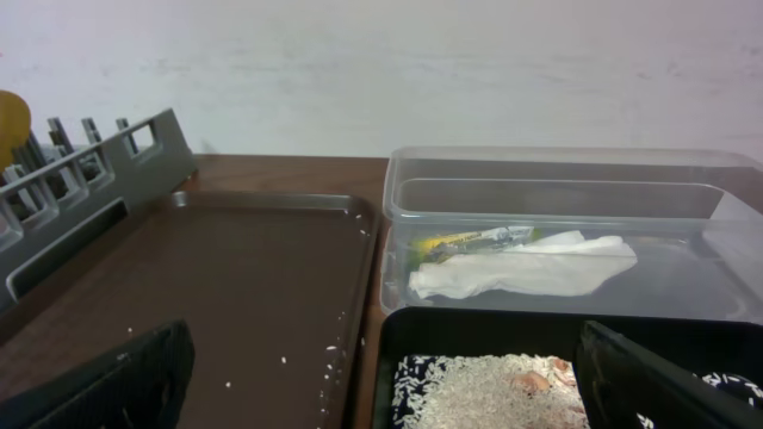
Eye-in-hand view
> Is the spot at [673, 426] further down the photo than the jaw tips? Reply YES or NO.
YES
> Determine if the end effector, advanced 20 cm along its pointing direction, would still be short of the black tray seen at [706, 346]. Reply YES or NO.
NO
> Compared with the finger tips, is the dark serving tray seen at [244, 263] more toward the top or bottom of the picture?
top
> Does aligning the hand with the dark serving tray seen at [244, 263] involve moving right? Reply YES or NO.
NO
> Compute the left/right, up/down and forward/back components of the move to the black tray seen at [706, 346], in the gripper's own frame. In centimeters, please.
22.8 to the right; 12.4 down; 13.4 forward
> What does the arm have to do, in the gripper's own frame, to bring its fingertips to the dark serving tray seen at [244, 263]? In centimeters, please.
13.6 to the left; 13.8 down; 26.2 forward
